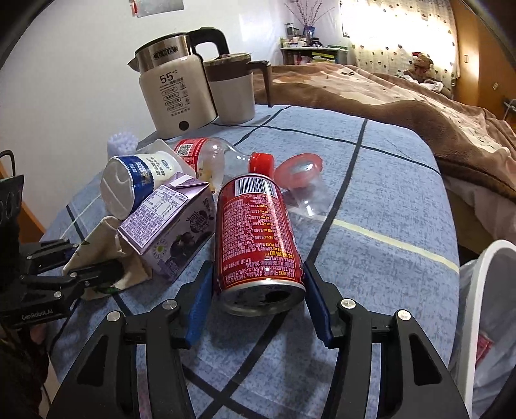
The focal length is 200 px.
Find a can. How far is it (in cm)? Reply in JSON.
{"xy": [258, 267], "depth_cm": 9.3}
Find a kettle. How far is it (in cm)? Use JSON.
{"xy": [176, 92], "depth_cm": 29.4}
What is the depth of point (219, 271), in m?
0.101
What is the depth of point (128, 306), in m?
0.126
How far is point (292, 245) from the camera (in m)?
0.108
